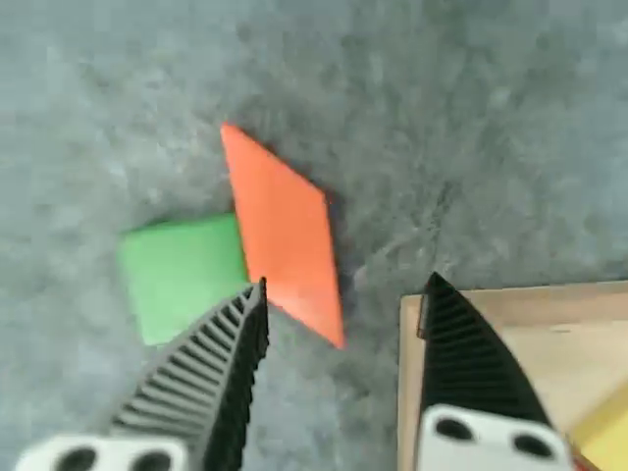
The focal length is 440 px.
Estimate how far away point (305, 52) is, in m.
0.127
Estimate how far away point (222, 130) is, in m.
0.125
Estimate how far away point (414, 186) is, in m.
0.138
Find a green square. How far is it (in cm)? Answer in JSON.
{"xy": [182, 274], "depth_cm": 13.3}
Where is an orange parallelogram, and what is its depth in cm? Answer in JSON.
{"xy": [284, 230], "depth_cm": 12.8}
